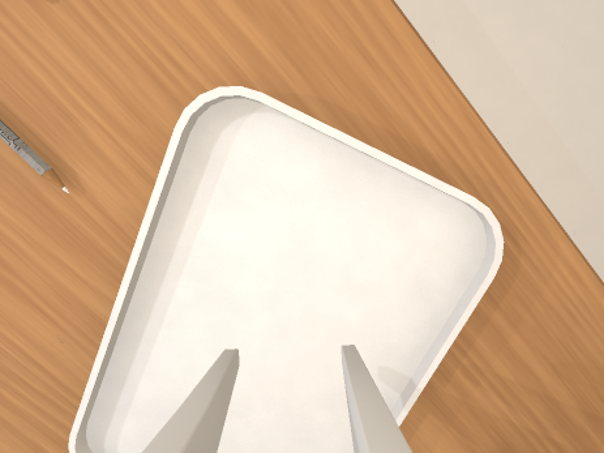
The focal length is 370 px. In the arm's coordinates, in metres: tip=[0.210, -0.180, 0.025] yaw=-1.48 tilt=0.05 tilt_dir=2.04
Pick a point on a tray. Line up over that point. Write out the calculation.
Tray: at (285, 293)
Where the gripper would land: (299, 297)
Offset right in the picture ≈ -0.009 m
Offset up in the picture ≈ 0.003 m
Picture right, in the arm's axes = (cos(yaw), sin(yaw)) = (cos(-1.48), sin(-1.48)) = (0.091, -0.996)
Picture up, in the arm's axes = (-sin(yaw), cos(yaw)) = (0.996, 0.091)
Move = offset right × picture right + offset up × picture up = -0.009 × (0.091, -0.996) + 0.003 × (0.996, 0.091) = (0.002, 0.009) m
Target = tip + move = (0.210, -0.180) + (0.002, 0.009) = (0.212, -0.171) m
Distance to move = √(0.002² + 0.009²) = 0.009 m
Lined up already (within 0.02 m)? 0.009 < 0.02, so yes
